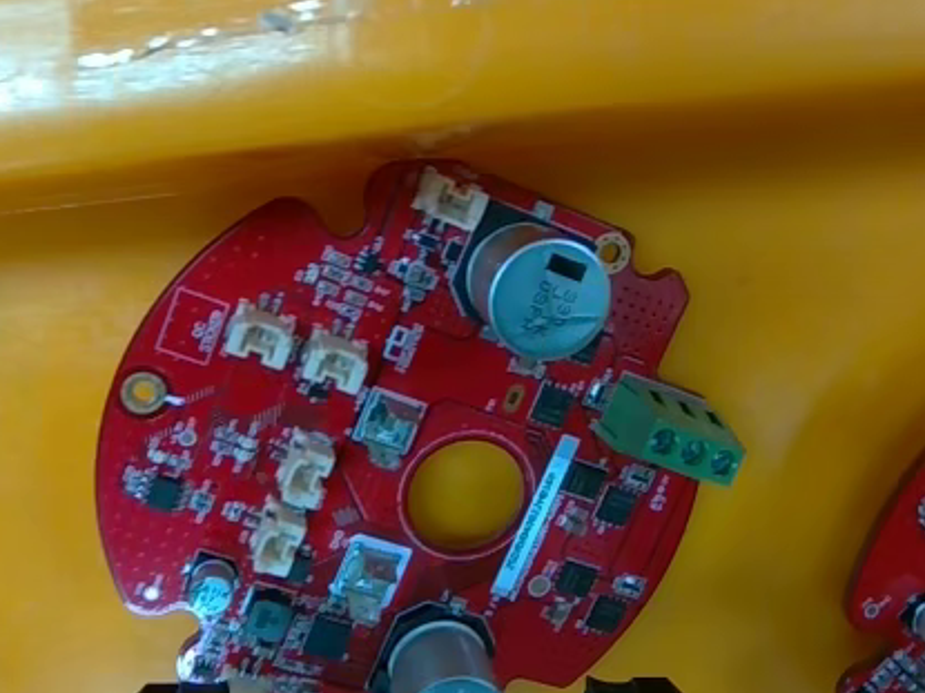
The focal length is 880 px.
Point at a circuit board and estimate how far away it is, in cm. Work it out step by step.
Pixel: (266, 446)
Opposite edges: (129, 346), (665, 567)
Apparent size = √((665 − 129)² + (567 − 346)²) = 580 px
True size ≈ 9.1 cm
Depth = focal length × true size ÷ apparent size = 880 × 9.1 ÷ 580 = 13.8 cm
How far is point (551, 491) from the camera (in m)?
0.14
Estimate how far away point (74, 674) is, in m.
0.15
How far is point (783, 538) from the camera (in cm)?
14.4
